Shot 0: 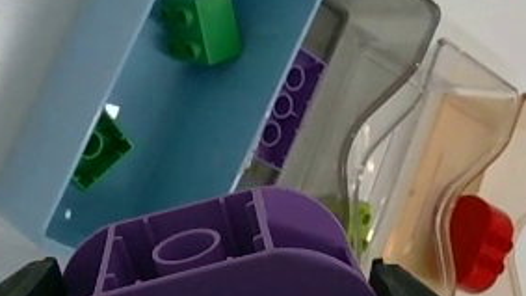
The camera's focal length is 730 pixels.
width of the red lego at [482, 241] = 4.3 centimeters.
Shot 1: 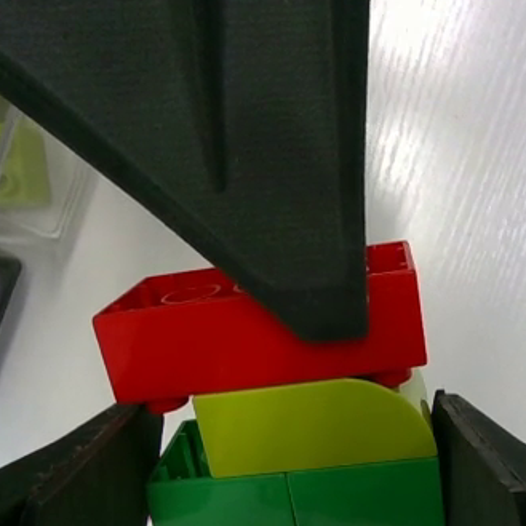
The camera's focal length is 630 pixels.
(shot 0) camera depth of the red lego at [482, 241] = 47.8 centimeters.
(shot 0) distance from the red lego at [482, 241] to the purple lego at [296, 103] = 17.4 centimeters.
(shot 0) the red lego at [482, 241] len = 6.6 centimeters.
